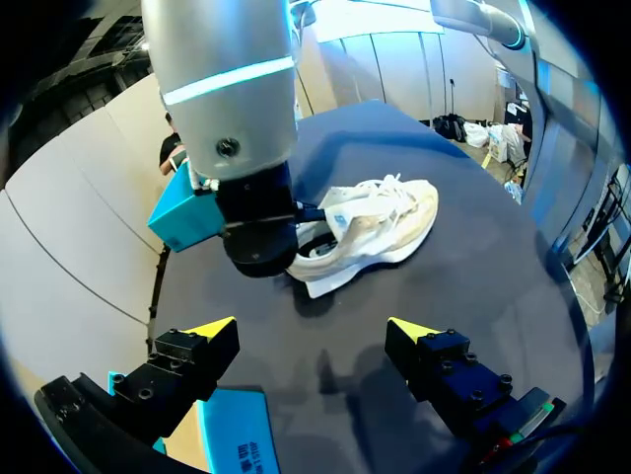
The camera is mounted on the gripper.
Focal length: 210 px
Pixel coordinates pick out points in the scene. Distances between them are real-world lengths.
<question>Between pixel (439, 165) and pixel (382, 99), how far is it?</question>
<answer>192.3 cm</answer>
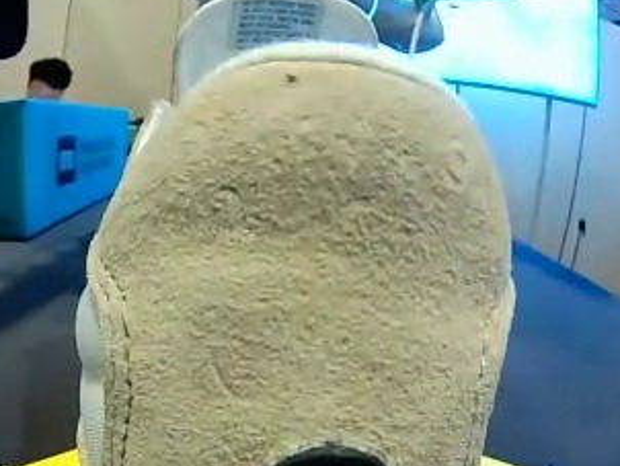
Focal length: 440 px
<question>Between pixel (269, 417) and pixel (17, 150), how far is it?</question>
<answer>40.3 cm</answer>
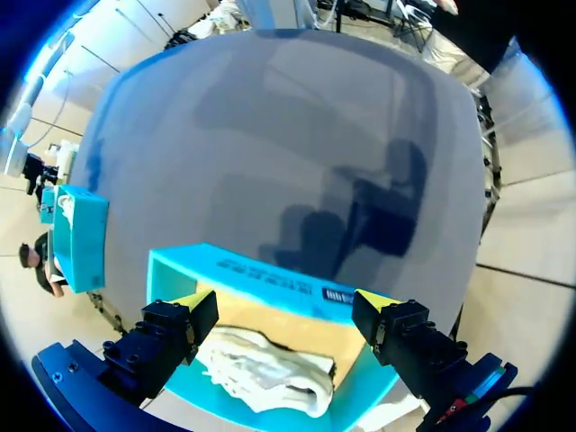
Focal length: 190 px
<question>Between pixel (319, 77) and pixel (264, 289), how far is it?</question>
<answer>42.2 cm</answer>
